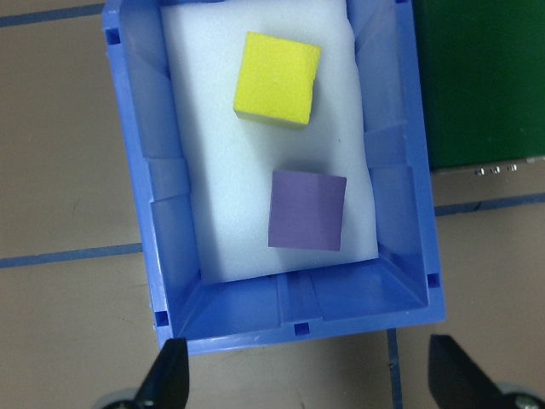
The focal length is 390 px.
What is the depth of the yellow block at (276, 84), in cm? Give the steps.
Actual size ≈ 6.1 cm
Endpoints: (269, 117), (286, 39)
Size in pixels = √((286 − 269)² + (117 − 39)²) = 80 px
Distance = focal length × actual size ÷ size in pixels = 390 × 6.1 ÷ 80 = 29.7 cm
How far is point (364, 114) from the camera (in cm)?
36.5
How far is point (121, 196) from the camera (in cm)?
41.1
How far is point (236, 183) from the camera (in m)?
0.373
